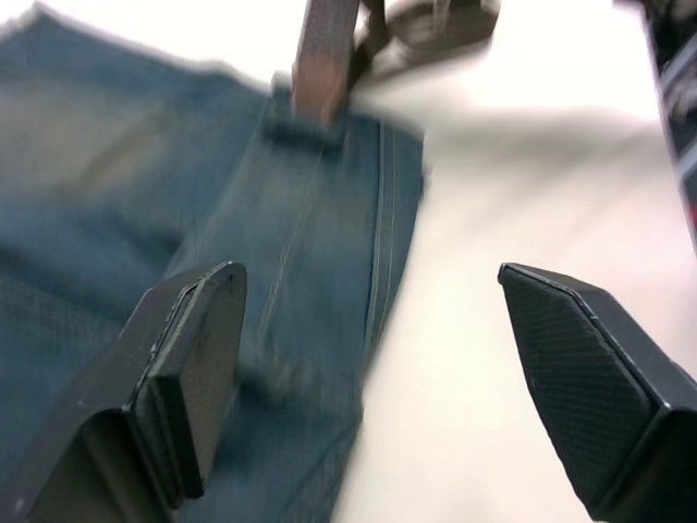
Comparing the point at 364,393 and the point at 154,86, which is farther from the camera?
the point at 154,86

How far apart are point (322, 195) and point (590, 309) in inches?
7.25

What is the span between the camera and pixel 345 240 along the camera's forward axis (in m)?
0.22

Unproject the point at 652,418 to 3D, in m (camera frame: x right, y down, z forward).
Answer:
(0.042, 0.021, 0.057)

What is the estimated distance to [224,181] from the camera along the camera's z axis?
0.24m

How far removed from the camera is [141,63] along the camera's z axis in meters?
0.32

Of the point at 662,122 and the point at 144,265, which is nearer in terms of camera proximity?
the point at 144,265

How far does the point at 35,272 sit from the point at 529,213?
26.5cm

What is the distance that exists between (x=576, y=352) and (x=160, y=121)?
0.927ft

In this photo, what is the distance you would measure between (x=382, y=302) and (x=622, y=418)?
145mm

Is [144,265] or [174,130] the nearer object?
[144,265]

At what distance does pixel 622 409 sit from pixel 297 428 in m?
0.12

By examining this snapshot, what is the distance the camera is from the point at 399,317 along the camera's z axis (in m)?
0.20

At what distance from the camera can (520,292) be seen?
93 mm

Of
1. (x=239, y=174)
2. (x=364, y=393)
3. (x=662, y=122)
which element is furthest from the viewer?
(x=662, y=122)

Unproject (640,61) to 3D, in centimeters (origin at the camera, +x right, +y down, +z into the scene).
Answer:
(29.4, -19.8, 41.6)

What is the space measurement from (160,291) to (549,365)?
0.237 ft

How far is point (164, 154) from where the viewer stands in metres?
0.26

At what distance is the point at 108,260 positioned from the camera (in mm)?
203

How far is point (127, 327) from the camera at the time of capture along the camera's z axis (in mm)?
65

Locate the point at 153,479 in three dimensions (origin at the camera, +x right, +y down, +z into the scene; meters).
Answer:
(-0.027, 0.031, 0.060)

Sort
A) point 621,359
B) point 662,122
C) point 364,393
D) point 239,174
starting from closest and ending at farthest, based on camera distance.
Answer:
point 621,359
point 364,393
point 239,174
point 662,122

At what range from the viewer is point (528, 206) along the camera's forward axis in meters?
0.26
